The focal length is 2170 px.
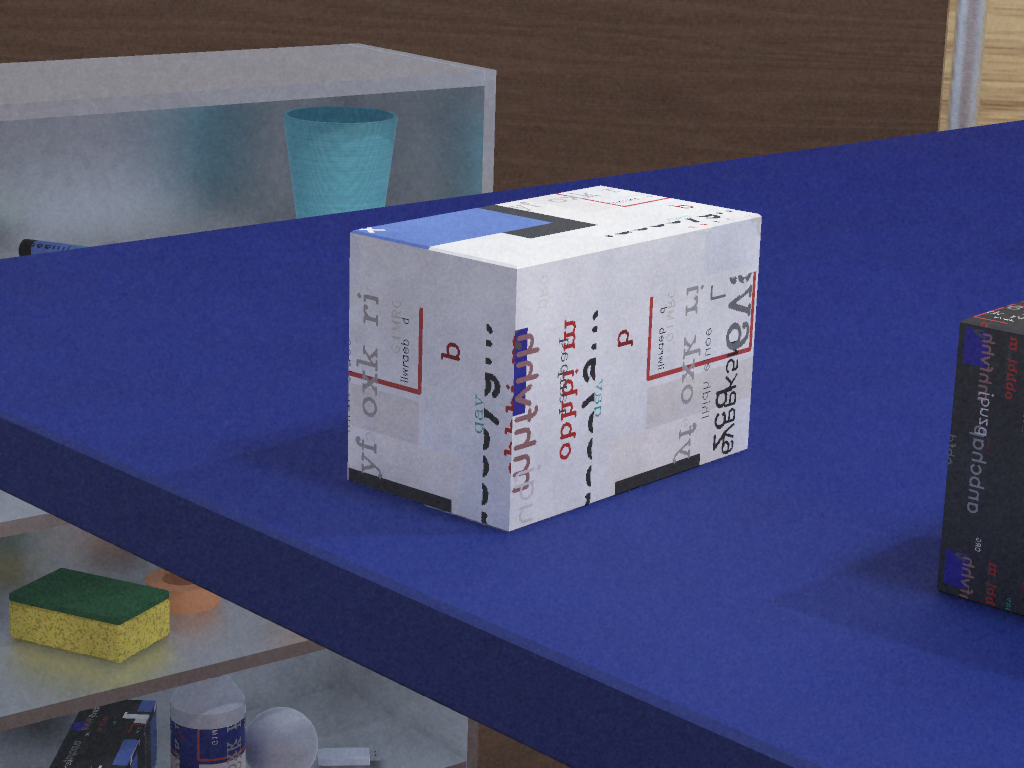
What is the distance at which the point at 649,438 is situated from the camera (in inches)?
26.69

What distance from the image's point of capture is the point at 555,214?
2.261 feet

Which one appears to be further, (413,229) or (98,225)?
(98,225)

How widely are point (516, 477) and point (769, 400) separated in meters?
0.177

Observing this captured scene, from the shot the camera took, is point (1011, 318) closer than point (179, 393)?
Yes

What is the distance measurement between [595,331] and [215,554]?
0.133 m

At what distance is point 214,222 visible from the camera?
1701 millimetres

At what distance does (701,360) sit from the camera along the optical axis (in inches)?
27.20

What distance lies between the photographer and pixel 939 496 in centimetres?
68.1

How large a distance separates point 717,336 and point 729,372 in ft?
0.051

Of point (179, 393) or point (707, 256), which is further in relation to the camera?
point (179, 393)

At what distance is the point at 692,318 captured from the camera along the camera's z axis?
2.240 ft

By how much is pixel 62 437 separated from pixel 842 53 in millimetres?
2435

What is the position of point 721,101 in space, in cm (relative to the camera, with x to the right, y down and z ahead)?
(29.6, -39.8, 306.2)

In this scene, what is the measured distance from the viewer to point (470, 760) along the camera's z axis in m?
1.751

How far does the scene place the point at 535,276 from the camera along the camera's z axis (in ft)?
2.035

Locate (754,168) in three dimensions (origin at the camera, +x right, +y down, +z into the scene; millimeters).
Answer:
(141, -126, 1265)
